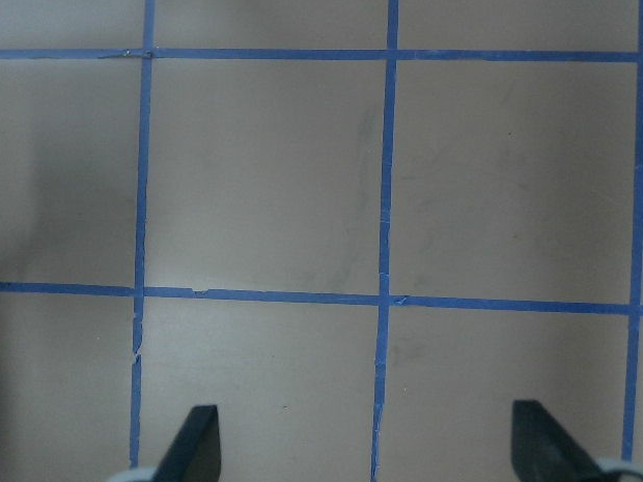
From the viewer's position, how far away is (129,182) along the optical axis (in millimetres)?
481

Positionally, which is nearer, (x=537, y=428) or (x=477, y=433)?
(x=537, y=428)

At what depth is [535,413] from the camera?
13.4 centimetres

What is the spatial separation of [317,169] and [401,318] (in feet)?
0.545

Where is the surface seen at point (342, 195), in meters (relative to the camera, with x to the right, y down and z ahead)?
(0.021, -0.044, 0.467)

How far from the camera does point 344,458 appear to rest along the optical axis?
471mm

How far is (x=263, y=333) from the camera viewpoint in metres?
0.475

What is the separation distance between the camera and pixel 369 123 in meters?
0.464

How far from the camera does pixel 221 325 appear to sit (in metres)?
0.478

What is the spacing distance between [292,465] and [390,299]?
7.53 inches

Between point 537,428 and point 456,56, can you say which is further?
point 456,56

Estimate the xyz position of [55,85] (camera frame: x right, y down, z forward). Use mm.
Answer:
(-267, -156, 485)

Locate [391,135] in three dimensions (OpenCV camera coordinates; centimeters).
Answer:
(6.7, -10.2, 46.3)

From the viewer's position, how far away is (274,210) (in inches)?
18.59

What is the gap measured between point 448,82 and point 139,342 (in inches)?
15.58

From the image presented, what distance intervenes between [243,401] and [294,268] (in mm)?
141

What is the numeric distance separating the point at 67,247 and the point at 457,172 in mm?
393

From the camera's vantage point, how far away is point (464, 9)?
1.498 feet

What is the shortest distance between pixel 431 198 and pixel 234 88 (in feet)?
0.721

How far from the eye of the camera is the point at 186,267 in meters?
0.479
